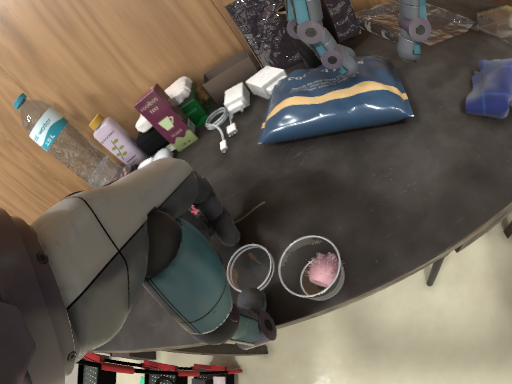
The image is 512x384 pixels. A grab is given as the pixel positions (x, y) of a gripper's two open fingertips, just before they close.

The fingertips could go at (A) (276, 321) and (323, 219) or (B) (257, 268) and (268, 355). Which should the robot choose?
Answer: A

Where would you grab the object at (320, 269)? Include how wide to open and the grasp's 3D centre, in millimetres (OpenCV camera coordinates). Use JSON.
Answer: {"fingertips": [[288, 306], [349, 243]], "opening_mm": 65, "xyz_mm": [46, 61, 164]}

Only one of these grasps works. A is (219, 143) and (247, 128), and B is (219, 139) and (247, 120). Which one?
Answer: B

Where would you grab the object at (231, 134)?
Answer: [[222, 137], [243, 125]]

